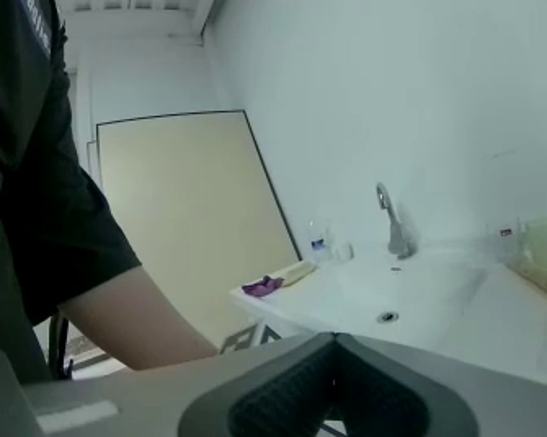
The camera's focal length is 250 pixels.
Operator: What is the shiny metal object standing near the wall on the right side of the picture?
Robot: A faucet
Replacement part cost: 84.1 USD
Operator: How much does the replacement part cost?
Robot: 84.1 USD
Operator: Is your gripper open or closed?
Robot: My gripper is closed, with its fingertips touching.
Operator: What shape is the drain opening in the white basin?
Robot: Round
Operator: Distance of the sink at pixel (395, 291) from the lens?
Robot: 27.0 inches
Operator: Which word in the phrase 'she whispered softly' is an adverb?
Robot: The adverb is 'softly'.
